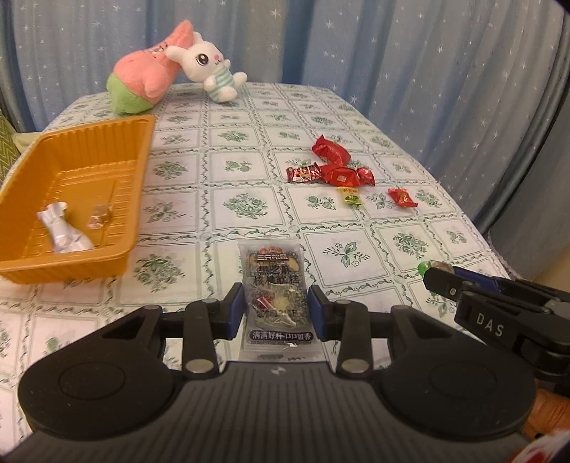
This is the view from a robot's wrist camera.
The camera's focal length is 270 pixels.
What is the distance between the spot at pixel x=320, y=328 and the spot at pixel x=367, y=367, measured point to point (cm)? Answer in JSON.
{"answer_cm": 4.2}
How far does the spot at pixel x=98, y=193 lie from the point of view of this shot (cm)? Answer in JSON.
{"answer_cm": 30.5}
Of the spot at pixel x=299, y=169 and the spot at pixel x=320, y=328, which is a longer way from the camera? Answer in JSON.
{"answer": "spot at pixel x=299, y=169"}
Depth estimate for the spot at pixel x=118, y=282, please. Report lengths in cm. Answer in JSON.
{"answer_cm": 22.5}
